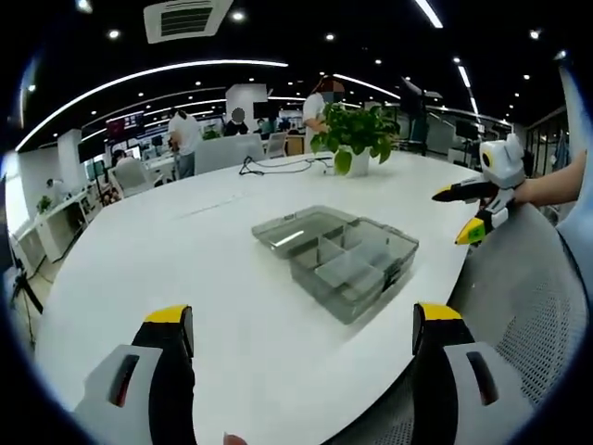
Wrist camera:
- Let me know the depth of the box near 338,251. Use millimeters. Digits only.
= 252
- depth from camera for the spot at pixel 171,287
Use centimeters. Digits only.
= 24.1
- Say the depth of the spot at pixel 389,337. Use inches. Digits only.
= 6.7
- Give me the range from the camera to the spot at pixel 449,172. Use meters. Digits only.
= 0.958
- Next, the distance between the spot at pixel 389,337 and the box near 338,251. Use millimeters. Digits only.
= 129
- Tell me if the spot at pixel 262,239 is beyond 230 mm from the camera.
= yes
